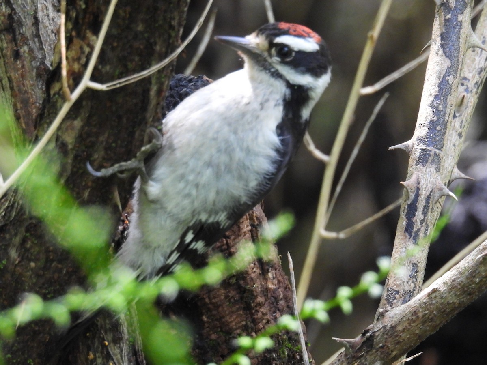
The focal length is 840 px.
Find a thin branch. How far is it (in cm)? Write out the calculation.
Pixel: (355, 153)
Endpoints: (326, 218), (386, 92)
Span in the image = sqrt((386 - 326)^2 + (218 - 92)^2) = 140 px
Physical span ≈ 5.3 cm
Distance from the camera = focal length * physical span / span in the image = 840 * 5.3 / 140 = 31.8 cm
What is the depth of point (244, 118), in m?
0.238
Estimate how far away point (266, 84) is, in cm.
24.5
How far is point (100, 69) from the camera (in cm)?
19.4
